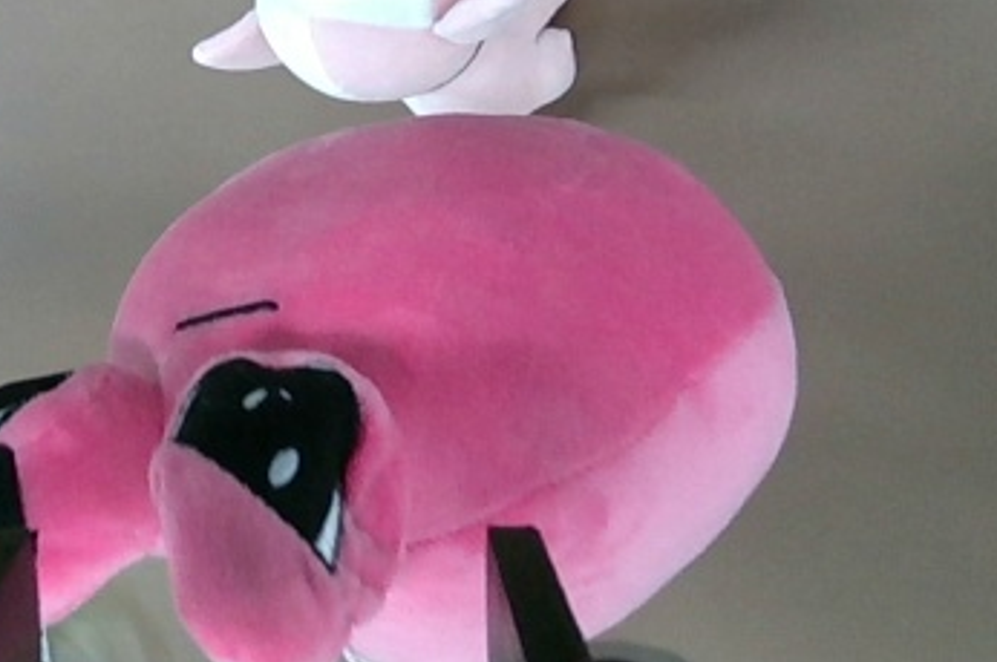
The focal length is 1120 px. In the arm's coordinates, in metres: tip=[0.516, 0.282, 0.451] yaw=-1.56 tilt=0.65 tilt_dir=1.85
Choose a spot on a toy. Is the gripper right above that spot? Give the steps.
Toy: pixel (502, 335)
Spot straight below the gripper: (384, 470)
Offset right in the image ≈ 0.004 m
Offset up in the image ≈ 0.013 m
Image right, in the arm's axes = (cos(yaw), sin(yaw)) = (cos(-1.56), sin(-1.56)) = (0.011, -1.000)
Image up, in the arm's axes = (-sin(yaw), cos(yaw)) = (1.000, 0.011)
Move = offset right * image right + offset up * image up = 0.004 * (0.011, -1.000) + 0.013 * (1.000, 0.011) = (0.013, -0.004) m
Target = tip + move = (0.516, 0.282) + (0.013, -0.004) = (0.529, 0.278) m
Distance to move = sqrt(0.013^2 + (-0.004)^2) = 0.014 m
Lined up (within 0.02 m)? 0.014 < 0.02, so yes
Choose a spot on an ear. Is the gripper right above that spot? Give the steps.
Ear: pixel (252, 577)
Spot straight below the gripper: (384, 470)
Offset right in the image ≈ -0.012 m
Offset up in the image ≈ -0.014 m
Image right, in the arm's axes = (cos(yaw), sin(yaw)) = (cos(-1.56), sin(-1.56)) = (0.011, -1.000)
Image up, in the arm's axes = (-sin(yaw), cos(yaw)) = (1.000, 0.011)
Move = offset right * image right + offset up * image up = -0.012 * (0.011, -1.000) + (-0.014) * (1.000, 0.011) = (-0.014, 0.012) m
Target = tip + move = (0.516, 0.282) + (-0.014, 0.012) = (0.502, 0.294) m
Distance to move = sqrt((-0.014)^2 + 0.012^2) = 0.018 m
Lined up (within 0.02 m)? 0.018 < 0.02, so yes
